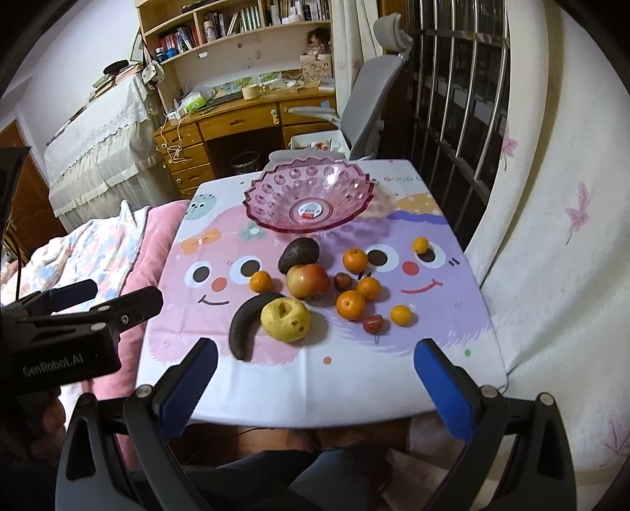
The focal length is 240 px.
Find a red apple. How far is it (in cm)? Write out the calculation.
Location: (307, 281)
Edges: (287, 285), (327, 275)
Size in pixels = √((327 − 287)² + (285 − 275)²) = 41 px
Physical size ≈ 6.5 cm
Depth = focal length × physical size ÷ size in pixels = 240 × 6.5 ÷ 41 = 38.0 cm
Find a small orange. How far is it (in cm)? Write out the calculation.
Location: (351, 302)
Edges: (344, 318), (357, 291)
Size in pixels = √((357 − 344)² + (318 − 291)²) = 30 px
Physical size ≈ 4.6 cm
Depth = focal length × physical size ÷ size in pixels = 240 × 4.6 ÷ 30 = 36.8 cm
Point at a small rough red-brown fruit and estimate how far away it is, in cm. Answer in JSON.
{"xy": [373, 325], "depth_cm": 34.9}
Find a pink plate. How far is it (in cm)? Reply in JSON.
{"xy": [311, 194], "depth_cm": 57.5}
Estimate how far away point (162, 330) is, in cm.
39.6
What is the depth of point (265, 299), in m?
0.392
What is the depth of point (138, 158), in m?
1.126
